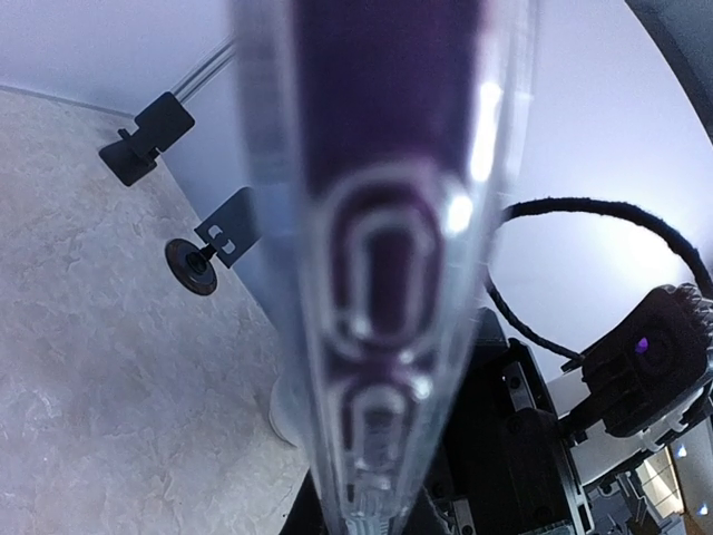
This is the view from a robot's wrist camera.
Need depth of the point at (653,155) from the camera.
around 58.4 centimeters
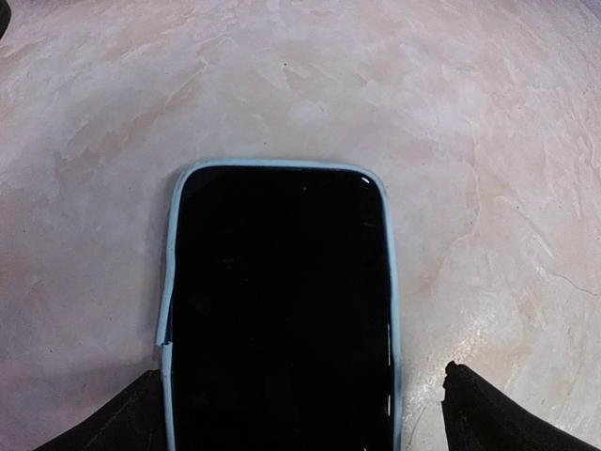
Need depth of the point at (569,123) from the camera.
around 17.1 centimeters
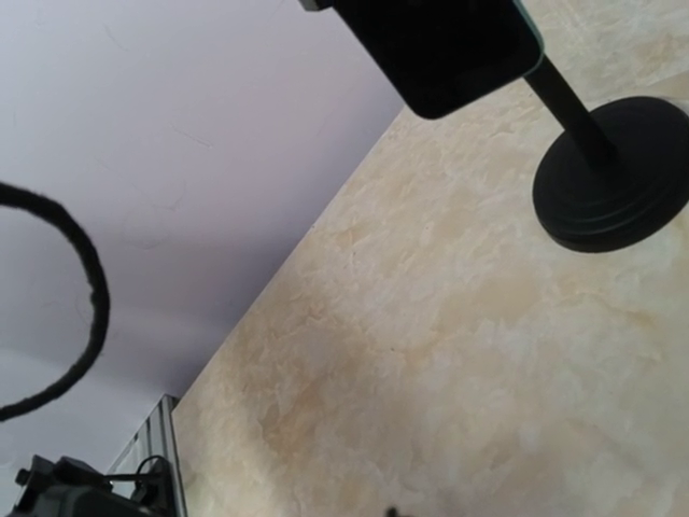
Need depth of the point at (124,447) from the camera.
around 69.0 centimeters
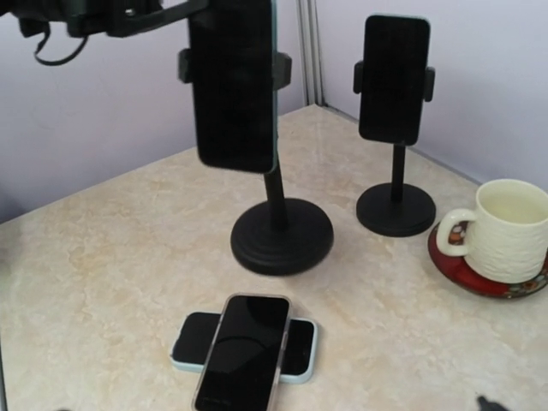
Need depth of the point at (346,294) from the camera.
around 50.0 centimeters
